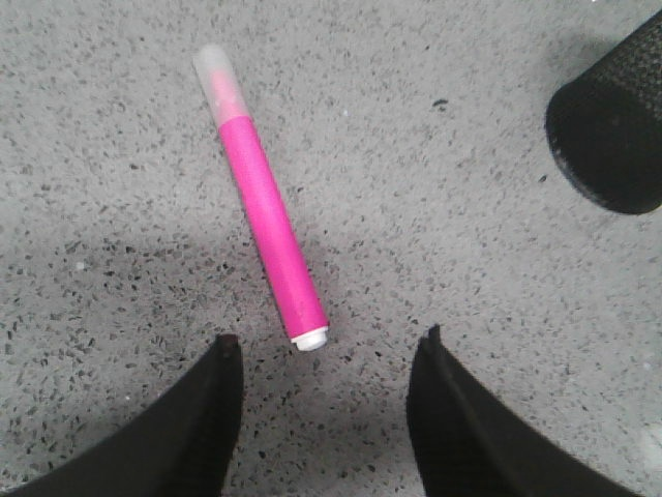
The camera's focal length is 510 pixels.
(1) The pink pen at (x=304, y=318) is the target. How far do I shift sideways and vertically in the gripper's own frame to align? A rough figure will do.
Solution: Left by 1 centimeter, then down by 3 centimeters.
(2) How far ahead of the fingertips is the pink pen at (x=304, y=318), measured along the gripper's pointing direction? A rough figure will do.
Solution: 7 centimeters.
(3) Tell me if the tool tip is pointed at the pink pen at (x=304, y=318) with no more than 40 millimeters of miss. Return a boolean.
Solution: True
